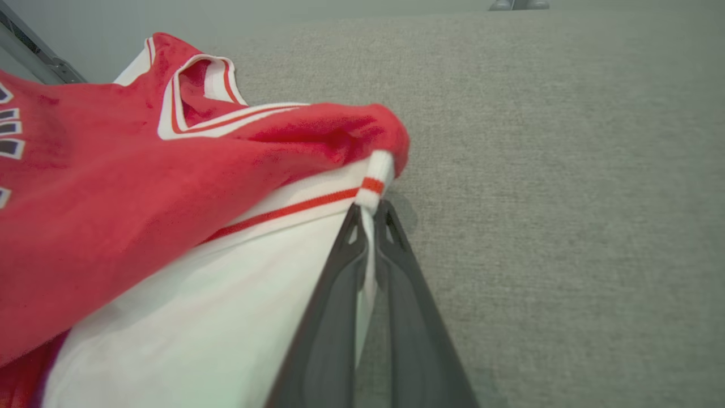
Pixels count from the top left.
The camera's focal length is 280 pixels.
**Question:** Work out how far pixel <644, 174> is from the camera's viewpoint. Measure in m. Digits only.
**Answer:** 0.119

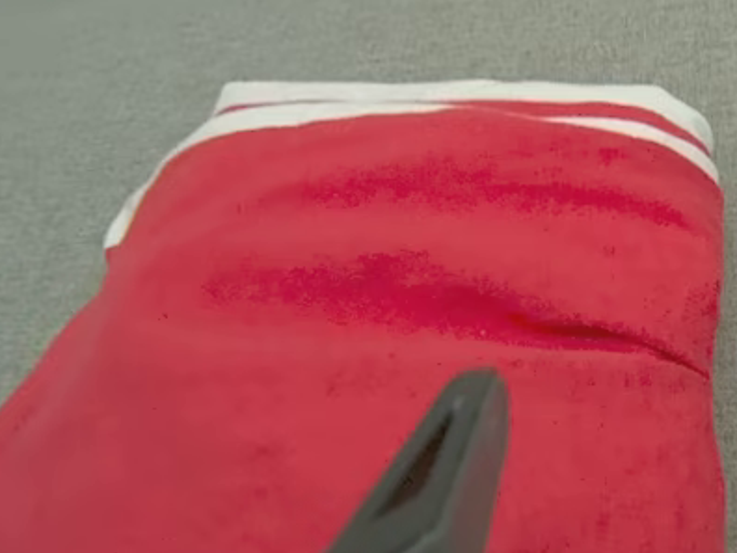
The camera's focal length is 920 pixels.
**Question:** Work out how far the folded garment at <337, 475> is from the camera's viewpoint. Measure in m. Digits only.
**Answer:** 0.170

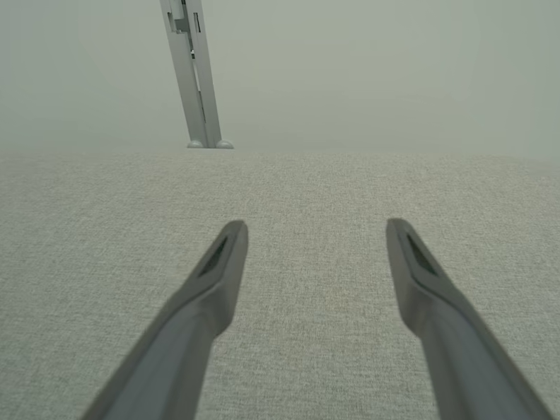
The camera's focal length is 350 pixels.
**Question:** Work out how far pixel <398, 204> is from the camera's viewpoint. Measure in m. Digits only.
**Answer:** 0.328

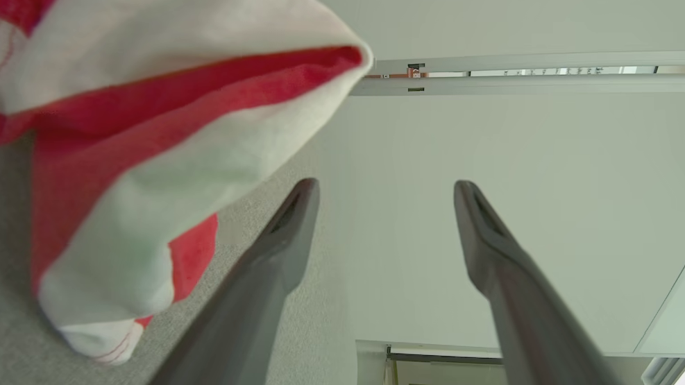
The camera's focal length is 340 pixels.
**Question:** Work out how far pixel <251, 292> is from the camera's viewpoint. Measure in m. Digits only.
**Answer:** 0.070

